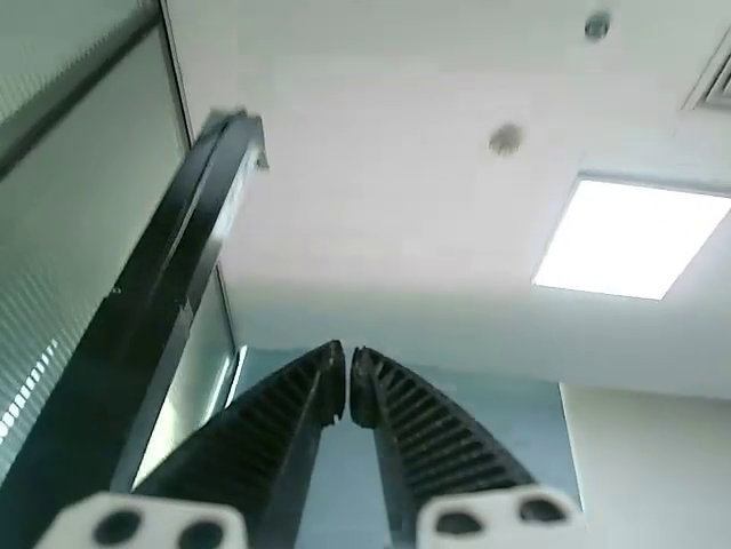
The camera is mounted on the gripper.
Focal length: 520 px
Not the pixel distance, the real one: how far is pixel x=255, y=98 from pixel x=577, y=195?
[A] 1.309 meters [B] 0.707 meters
A

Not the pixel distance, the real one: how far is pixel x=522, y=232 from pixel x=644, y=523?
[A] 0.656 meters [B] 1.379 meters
B

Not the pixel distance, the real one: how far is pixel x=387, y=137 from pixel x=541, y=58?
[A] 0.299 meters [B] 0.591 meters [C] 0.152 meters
B

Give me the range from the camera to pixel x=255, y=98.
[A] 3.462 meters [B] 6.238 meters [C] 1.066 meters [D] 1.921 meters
D

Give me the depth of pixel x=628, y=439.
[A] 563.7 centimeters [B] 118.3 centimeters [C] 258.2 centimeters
C

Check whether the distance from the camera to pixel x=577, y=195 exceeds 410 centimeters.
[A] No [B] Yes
A

